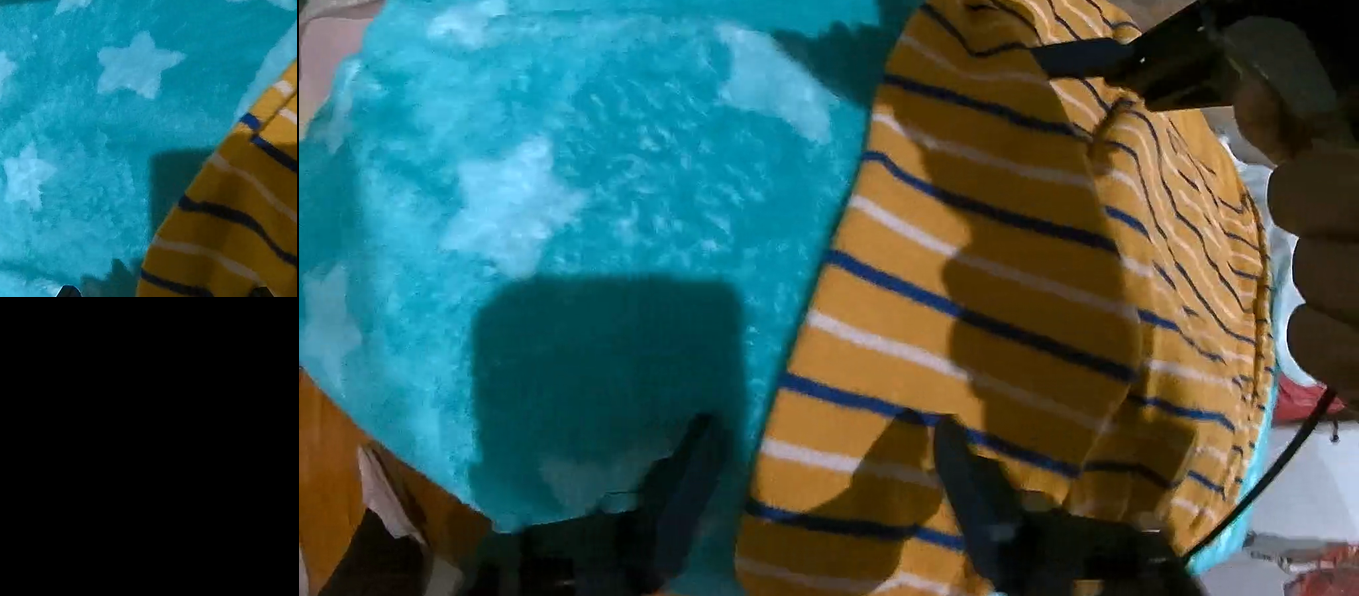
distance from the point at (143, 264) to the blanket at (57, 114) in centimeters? 12.8
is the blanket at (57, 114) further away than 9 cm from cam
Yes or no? Yes
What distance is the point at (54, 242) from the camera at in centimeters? 18.9
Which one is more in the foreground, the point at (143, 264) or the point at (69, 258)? point at (143, 264)
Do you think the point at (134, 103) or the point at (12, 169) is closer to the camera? point at (134, 103)
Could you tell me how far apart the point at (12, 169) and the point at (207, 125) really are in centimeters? 15.6
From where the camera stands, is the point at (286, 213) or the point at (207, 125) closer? point at (286, 213)
